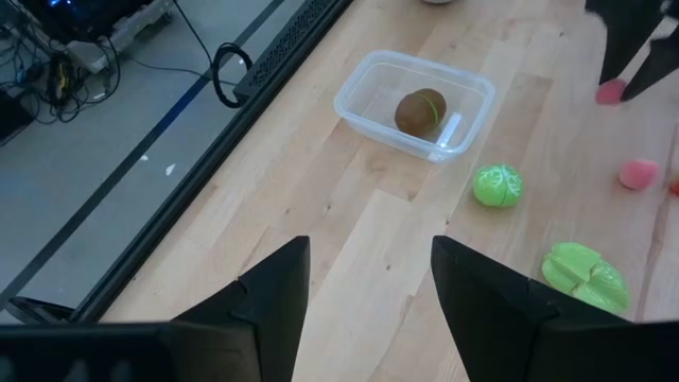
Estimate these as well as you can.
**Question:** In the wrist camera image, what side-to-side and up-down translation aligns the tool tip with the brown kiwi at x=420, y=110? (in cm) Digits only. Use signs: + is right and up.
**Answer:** [8.1, 1.0]

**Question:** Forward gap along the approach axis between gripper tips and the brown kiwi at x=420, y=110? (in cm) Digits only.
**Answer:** 31.8

